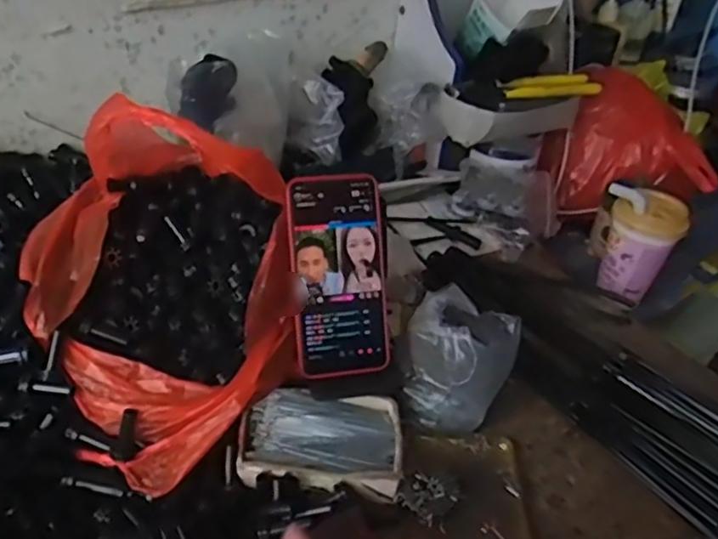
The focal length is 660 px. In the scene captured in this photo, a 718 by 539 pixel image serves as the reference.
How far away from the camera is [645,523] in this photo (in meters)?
0.53

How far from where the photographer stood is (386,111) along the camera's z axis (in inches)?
33.02

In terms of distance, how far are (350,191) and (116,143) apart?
0.634 ft

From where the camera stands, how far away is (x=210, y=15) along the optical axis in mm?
773

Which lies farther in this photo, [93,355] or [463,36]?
[463,36]

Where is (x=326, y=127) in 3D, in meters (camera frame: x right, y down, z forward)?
(-0.039, -0.169, 0.787)

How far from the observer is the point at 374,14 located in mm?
903

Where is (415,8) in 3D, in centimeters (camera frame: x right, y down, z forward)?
(7.5, -34.8, 89.1)

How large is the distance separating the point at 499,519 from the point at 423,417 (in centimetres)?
10.7

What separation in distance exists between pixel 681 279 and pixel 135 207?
839 mm

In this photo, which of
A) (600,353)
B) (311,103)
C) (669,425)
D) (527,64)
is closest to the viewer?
(669,425)

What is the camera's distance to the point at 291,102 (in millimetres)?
762

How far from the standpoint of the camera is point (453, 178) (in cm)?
90.0

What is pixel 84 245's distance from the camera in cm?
53.9

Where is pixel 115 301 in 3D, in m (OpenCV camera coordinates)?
(-0.201, 0.026, 0.536)

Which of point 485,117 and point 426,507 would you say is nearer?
point 426,507

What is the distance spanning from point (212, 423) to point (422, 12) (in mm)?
635

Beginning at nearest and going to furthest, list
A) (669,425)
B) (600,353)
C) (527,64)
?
(669,425)
(600,353)
(527,64)

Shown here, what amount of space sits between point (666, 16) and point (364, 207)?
2.968 ft

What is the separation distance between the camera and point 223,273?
1.876 feet

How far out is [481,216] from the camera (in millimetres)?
853

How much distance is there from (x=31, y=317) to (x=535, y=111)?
0.67 m
